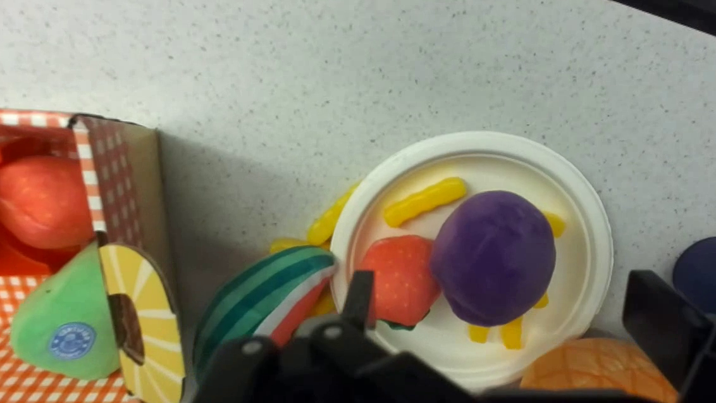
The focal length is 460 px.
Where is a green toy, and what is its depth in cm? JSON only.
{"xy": [63, 333], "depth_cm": 24.7}
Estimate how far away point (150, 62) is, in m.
0.27
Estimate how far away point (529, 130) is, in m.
0.28
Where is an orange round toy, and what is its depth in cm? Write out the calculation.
Location: (43, 195)
Edge pixels: (39, 156), (48, 249)
Size in pixels = sqrt((48 - 39)^2 + (249 - 156)^2) = 93 px
Actual size: about 4.9 cm
Depth = focal length * actual size / size in pixels = 460 * 4.9 / 93 = 24.2 cm
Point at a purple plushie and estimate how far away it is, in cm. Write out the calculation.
Location: (493, 257)
Edge pixels: (464, 201), (525, 311)
Size in pixels = sqrt((525 - 464)^2 + (311 - 201)^2) = 126 px
Actual size: about 6.3 cm
Depth = focal length * actual size / size in pixels = 460 * 6.3 / 126 = 23.0 cm
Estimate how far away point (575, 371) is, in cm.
26.7
